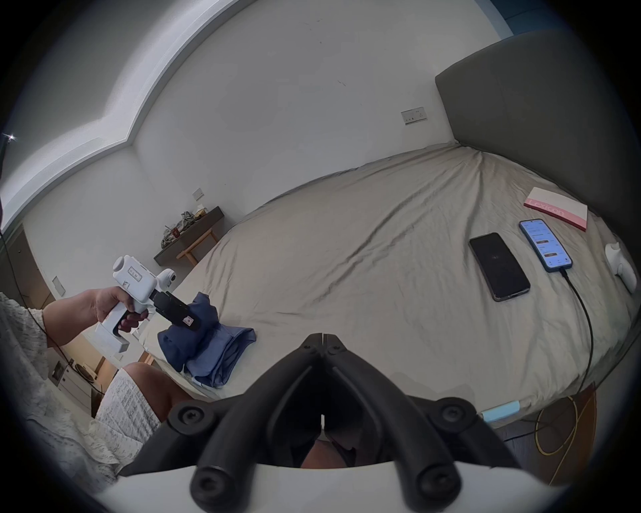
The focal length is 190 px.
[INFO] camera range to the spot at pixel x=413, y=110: 0.960 meters
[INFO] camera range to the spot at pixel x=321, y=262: 0.510 meters
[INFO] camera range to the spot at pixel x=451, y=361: 0.186 meters
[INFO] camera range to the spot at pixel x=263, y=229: 1.040 meters
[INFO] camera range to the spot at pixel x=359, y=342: 0.278 meters
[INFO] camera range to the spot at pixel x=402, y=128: 1.065 meters
